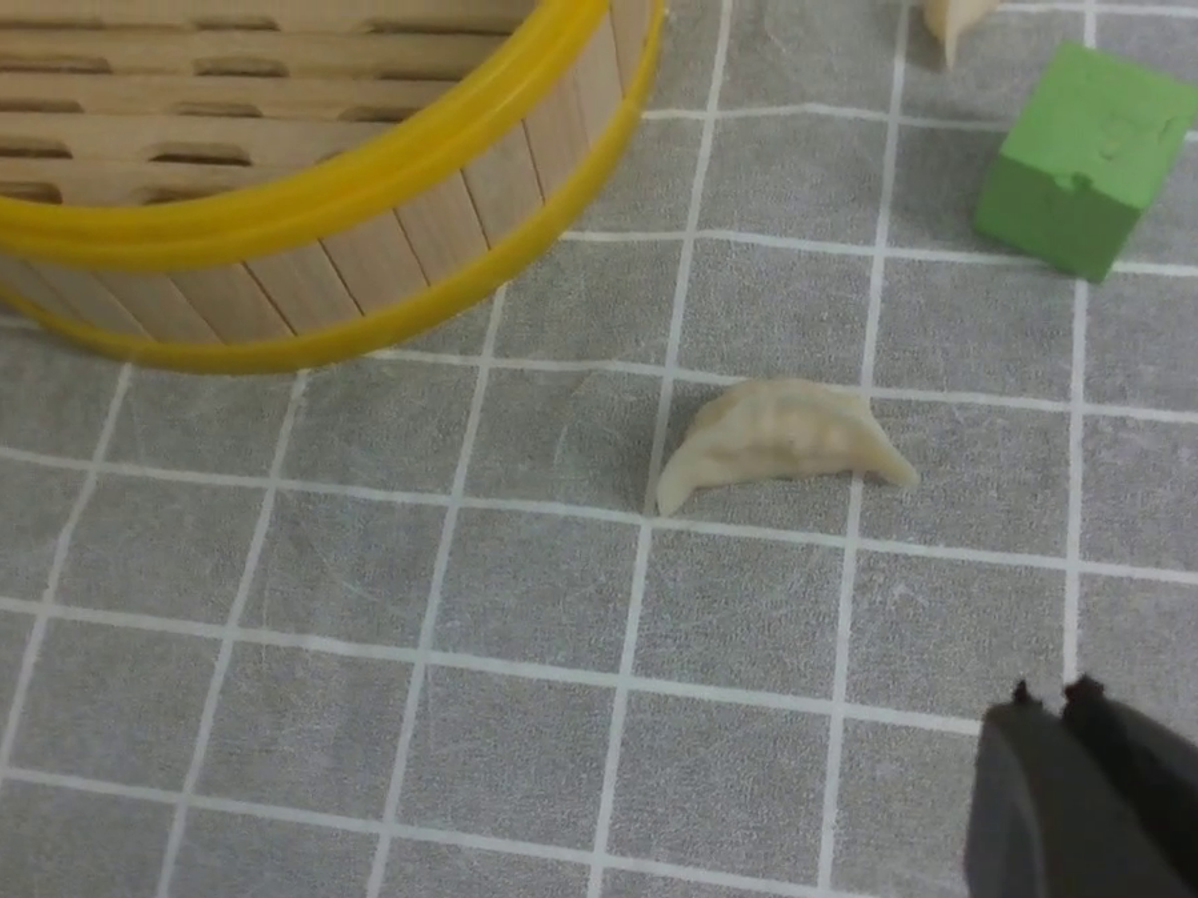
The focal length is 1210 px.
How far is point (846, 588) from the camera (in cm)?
27.8
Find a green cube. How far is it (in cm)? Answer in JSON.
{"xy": [1105, 121], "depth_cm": 27.3}
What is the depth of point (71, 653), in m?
0.30
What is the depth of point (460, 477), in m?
0.30
